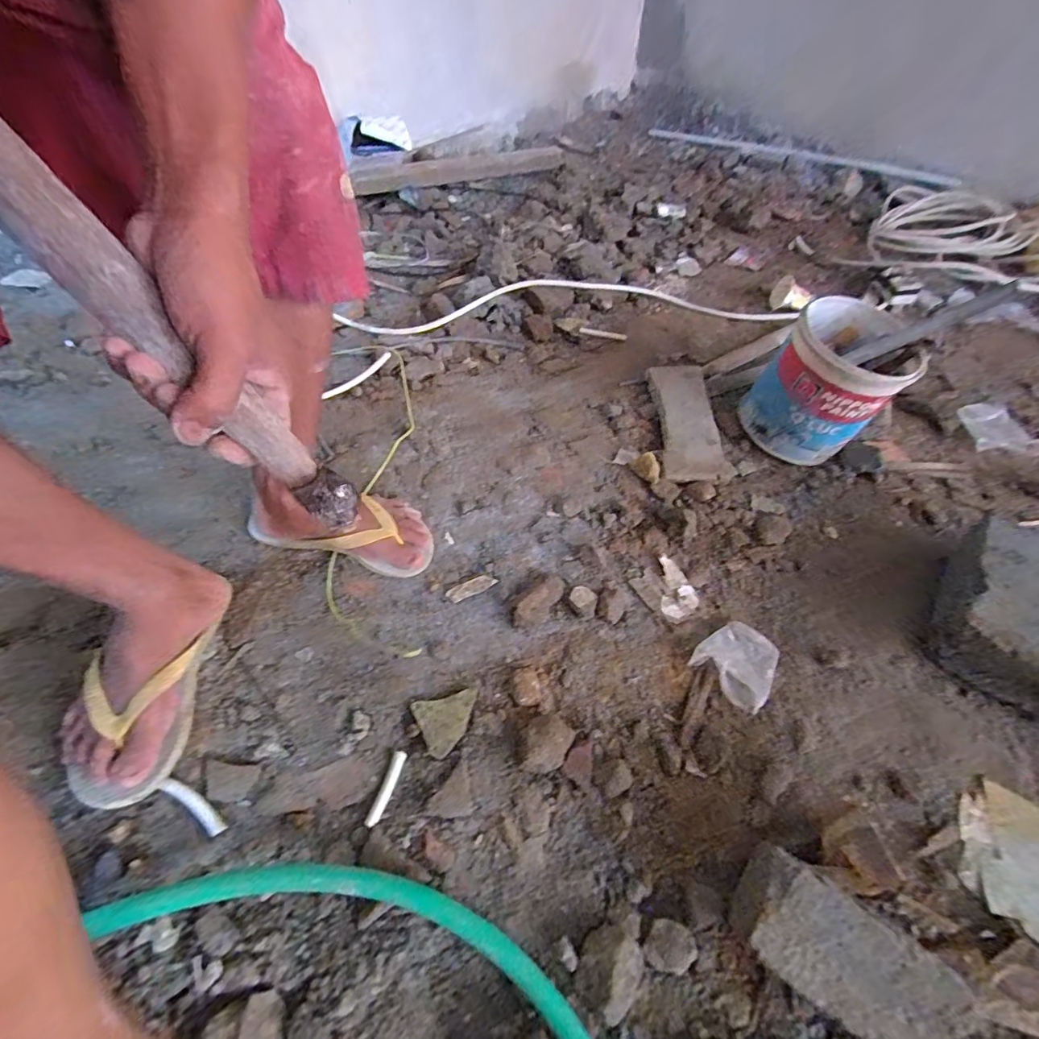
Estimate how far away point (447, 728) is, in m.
0.51
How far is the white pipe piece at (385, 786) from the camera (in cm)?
47.1
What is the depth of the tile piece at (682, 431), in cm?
85.2
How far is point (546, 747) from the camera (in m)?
0.48
